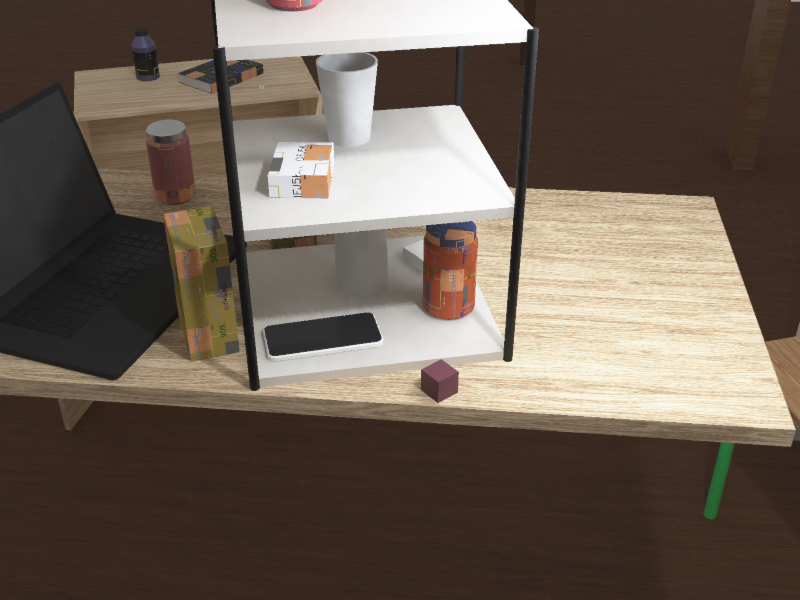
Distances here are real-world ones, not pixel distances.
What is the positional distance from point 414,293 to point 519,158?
0.321 m

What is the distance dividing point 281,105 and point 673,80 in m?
2.354

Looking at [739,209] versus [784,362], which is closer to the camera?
[784,362]

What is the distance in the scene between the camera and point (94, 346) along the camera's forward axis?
1241 mm

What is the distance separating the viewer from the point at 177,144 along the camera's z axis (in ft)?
5.000

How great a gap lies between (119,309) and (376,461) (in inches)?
45.49

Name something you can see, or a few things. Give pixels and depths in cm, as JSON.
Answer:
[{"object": "mug", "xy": [361, 262], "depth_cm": 130.2}, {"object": "box", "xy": [301, 170], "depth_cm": 112.4}]

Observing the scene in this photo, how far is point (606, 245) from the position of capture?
57.99 inches

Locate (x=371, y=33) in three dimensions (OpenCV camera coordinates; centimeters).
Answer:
(-2.9, -27.0, 98.8)

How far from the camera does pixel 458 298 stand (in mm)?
1263

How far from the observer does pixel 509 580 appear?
80.86 inches

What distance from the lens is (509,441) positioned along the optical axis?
7.916 feet

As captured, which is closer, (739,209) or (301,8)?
(301,8)

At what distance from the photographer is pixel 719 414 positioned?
114.9 centimetres

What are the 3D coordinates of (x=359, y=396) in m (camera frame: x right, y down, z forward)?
(-0.049, 0.117, 1.177)

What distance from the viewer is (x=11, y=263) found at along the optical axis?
1339mm

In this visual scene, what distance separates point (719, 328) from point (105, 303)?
2.705ft

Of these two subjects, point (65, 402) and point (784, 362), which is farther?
point (65, 402)
